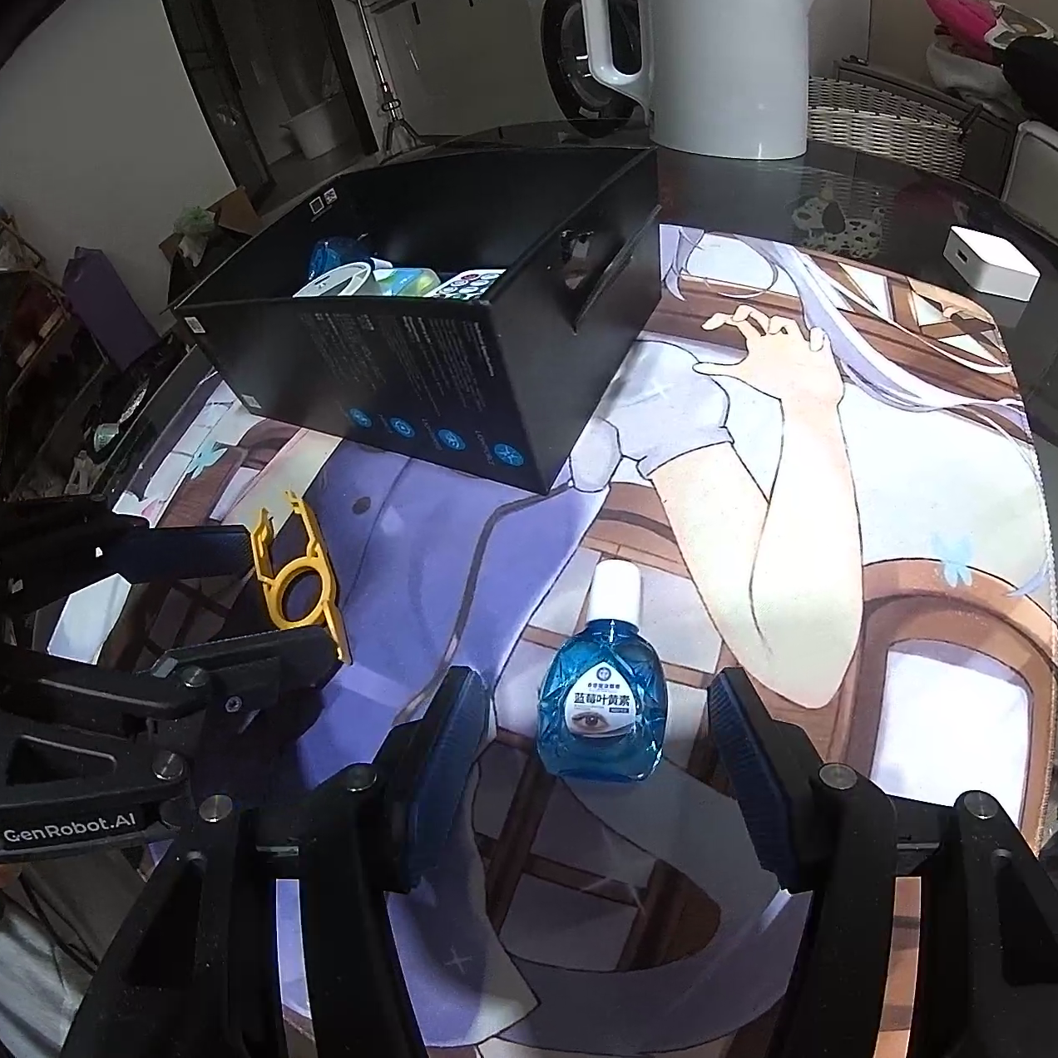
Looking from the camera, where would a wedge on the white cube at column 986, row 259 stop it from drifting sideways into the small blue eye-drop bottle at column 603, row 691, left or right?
Left

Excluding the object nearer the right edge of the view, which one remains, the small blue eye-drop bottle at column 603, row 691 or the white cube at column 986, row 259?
The small blue eye-drop bottle

